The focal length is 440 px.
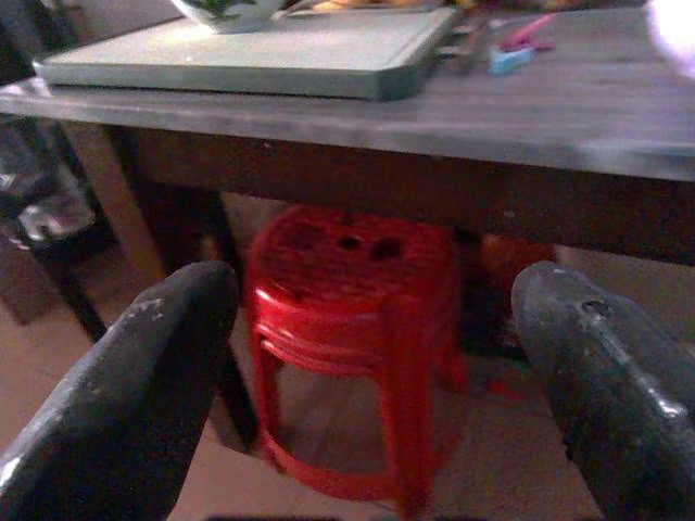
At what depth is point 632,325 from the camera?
69 mm

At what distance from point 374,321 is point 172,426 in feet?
1.412

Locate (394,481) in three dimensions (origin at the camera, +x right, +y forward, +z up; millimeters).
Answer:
(67, 669, -337)

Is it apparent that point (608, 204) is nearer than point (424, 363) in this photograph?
Yes

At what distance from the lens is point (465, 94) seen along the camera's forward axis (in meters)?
0.291

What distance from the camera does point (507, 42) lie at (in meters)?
0.360

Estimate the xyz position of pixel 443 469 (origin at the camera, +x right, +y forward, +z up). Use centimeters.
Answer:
(16.9, 79.9, -38.1)

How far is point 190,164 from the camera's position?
1.277 ft

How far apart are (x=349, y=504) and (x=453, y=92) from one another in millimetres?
721

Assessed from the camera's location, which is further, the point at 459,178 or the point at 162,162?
the point at 162,162

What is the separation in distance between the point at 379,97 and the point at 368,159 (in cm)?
4.1

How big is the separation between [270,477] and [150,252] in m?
0.526

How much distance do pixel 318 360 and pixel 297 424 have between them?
405 mm

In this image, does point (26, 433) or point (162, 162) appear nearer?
point (26, 433)

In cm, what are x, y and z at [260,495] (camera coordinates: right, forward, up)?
(-16.3, 79.3, -42.5)

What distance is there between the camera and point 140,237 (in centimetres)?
48.8

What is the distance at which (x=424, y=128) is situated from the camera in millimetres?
256

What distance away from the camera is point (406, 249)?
0.567 m

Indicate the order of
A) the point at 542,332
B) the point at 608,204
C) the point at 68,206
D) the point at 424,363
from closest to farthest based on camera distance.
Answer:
1. the point at 542,332
2. the point at 608,204
3. the point at 424,363
4. the point at 68,206

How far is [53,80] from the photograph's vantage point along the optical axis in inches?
16.01

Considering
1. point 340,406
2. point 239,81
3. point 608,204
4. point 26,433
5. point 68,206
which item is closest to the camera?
point 26,433

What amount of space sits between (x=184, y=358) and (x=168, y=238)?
46.3 cm

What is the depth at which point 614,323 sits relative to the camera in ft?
0.229
